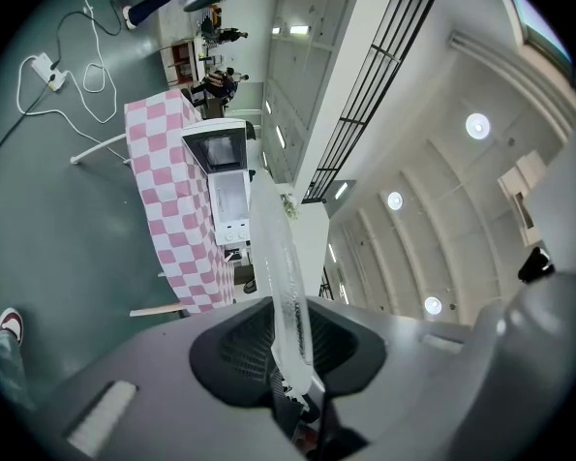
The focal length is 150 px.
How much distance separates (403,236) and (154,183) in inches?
225.10

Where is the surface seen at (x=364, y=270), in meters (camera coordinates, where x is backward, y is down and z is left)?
(-5.685, 1.709, -3.236)

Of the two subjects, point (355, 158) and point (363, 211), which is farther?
point (363, 211)

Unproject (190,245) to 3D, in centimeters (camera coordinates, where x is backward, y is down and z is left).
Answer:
(-55.1, 6.5, 41.4)

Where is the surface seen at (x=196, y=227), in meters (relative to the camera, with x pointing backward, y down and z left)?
(-0.538, -0.013, 0.374)

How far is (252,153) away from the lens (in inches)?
217.15

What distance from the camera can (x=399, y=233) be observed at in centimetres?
426.1

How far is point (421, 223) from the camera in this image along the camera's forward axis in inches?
138.90

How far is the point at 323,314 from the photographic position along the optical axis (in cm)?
7.9

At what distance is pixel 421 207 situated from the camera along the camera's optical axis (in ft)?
11.384

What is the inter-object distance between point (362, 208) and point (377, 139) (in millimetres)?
3197

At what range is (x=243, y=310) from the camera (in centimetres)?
8.6

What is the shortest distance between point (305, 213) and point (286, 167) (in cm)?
154.1

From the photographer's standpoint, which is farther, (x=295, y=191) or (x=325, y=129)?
(x=295, y=191)

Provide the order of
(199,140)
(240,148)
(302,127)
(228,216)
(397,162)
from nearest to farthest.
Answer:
1. (199,140)
2. (240,148)
3. (228,216)
4. (302,127)
5. (397,162)

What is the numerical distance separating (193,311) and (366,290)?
20.955 ft

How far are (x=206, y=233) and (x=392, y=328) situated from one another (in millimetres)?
752

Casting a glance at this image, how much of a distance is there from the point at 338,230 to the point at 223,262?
20.425 ft

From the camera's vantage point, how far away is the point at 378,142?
9.846 ft

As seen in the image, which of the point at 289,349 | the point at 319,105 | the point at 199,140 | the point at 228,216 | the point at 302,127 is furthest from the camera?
the point at 302,127

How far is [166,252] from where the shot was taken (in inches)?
20.85

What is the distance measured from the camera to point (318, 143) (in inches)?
107.77

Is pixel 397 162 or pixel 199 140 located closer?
pixel 199 140
